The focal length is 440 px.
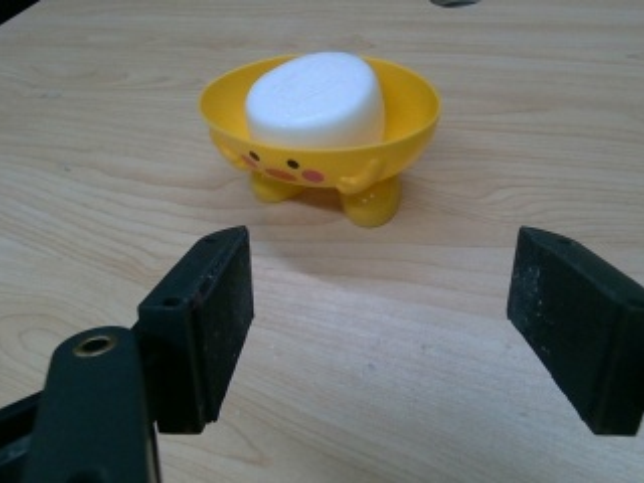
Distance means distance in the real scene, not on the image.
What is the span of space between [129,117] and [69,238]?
0.397ft

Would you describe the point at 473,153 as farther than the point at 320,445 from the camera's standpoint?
Yes

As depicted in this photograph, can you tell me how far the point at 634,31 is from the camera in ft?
0.920

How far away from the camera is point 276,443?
0.551ft

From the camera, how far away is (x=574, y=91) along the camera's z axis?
256 millimetres

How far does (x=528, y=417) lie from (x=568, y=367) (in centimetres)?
8.7

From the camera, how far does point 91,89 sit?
0.393 m

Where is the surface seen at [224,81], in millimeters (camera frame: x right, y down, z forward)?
(-53, -87, 241)

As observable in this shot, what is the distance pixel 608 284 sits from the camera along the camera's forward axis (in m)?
0.072

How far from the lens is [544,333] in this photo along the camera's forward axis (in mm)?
88

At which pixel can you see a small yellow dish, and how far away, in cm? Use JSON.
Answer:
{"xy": [320, 162], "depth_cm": 18.5}

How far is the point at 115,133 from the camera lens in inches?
13.25

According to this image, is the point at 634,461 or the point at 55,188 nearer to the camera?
the point at 634,461

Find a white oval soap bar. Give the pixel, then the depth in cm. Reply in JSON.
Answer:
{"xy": [314, 97], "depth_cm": 19.6}

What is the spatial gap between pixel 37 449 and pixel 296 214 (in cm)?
19.5

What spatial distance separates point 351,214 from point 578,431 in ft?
0.437

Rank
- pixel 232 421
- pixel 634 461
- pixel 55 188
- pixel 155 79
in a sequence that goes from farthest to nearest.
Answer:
1. pixel 155 79
2. pixel 55 188
3. pixel 232 421
4. pixel 634 461

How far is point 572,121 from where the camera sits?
0.239 meters

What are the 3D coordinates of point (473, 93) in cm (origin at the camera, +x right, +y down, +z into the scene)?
(9.7, -9.5, 27.4)
